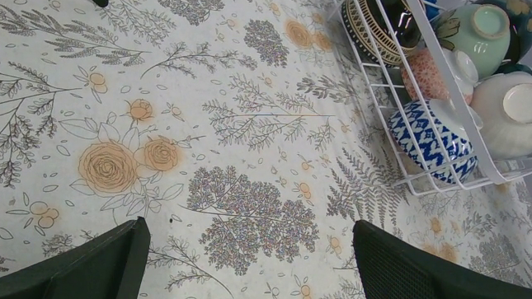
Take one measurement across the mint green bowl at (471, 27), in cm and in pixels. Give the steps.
True size ≈ 10.0 cm
Edge pixels: (451, 10), (504, 55)
Size in the image = √((504 - 451)² + (55 - 10)²) = 70 px
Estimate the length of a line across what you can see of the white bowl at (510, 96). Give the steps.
True size ≈ 11.0 cm
Edge pixels: (503, 74), (531, 152)
Size in the image = √((531 - 503)² + (152 - 74)²) = 83 px
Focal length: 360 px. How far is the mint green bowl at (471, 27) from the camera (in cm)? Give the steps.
Depth = focal length × true size / size in the image = 360 × 10.0 / 70 = 51.4 cm
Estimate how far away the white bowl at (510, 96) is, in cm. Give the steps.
Depth = focal length × true size / size in the image = 360 × 11.0 / 83 = 47.7 cm
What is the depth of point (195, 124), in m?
0.300
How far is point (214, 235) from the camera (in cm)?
27.5
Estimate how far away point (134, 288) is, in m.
0.131
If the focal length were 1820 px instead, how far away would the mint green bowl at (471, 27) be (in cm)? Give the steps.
Depth = focal length × true size / size in the image = 1820 × 10.0 / 70 = 260.0 cm
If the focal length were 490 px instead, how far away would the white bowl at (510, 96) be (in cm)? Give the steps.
Depth = focal length × true size / size in the image = 490 × 11.0 / 83 = 64.9 cm
